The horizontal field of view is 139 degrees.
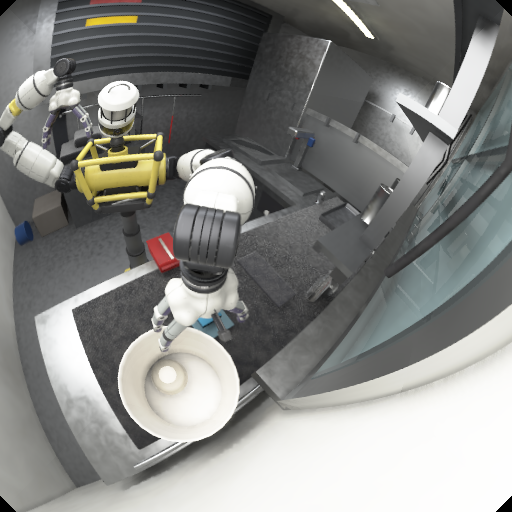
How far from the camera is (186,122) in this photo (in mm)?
2656

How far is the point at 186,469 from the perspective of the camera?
40.1cm

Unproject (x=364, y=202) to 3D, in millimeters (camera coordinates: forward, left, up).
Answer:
(1865, -1079, 532)

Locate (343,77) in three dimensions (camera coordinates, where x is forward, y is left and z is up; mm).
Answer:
(1691, -1021, 2083)

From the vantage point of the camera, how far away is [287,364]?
0.55 meters

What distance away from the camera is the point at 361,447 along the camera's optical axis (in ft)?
0.50

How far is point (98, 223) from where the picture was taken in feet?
6.97

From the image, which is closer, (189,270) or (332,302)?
(189,270)

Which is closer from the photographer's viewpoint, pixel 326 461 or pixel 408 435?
pixel 408 435

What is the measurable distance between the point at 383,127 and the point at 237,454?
412.4 centimetres

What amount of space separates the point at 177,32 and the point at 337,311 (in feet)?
10.00

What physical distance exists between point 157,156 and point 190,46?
2168mm

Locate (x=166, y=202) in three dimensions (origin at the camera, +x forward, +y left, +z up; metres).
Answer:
(2.678, 1.237, 0.739)

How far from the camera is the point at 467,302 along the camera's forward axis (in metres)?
0.15

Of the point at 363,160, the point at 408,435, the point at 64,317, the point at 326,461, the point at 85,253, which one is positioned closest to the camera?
the point at 408,435

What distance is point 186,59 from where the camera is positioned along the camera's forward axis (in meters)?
1.67

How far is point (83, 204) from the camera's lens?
1845 mm

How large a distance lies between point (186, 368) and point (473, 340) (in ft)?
2.85

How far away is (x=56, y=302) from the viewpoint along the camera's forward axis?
137.7 centimetres

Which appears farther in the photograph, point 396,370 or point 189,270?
point 189,270

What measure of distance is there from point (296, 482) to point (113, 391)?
77.2 cm

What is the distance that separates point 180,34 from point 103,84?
1.05m

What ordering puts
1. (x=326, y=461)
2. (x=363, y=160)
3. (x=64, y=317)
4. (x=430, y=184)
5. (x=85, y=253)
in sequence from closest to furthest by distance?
(x=326, y=461) → (x=64, y=317) → (x=363, y=160) → (x=85, y=253) → (x=430, y=184)
